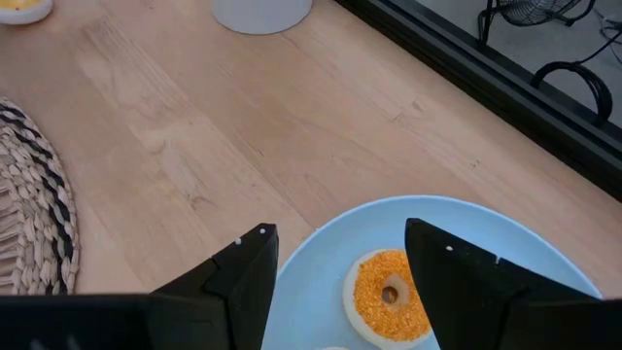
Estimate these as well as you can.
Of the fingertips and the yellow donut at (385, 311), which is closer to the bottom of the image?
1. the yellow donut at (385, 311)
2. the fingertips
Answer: 1
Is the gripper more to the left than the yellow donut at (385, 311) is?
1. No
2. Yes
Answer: 2
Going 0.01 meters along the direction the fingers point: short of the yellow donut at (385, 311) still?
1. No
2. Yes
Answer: 2
